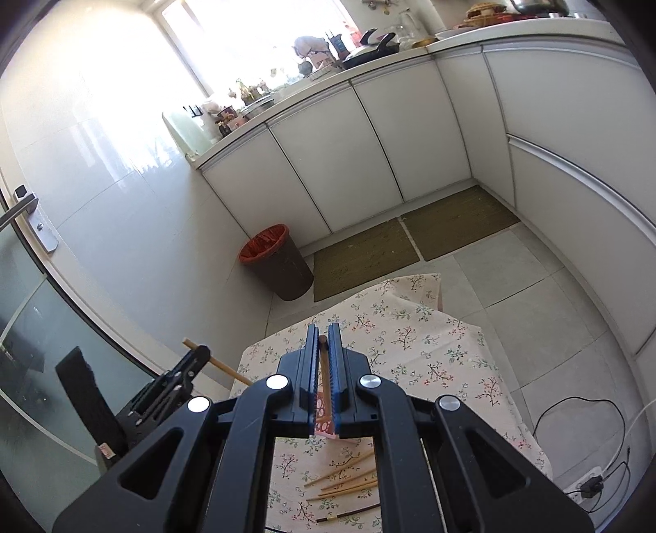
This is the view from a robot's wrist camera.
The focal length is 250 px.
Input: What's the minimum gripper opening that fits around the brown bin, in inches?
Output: 9.0 in
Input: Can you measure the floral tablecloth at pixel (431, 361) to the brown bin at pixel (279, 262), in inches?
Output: 30.8 in
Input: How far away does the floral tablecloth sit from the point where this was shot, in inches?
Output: 16.8 in
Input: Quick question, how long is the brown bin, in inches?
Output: 14.6 in
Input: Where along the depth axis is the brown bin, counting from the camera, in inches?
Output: 42.2 in
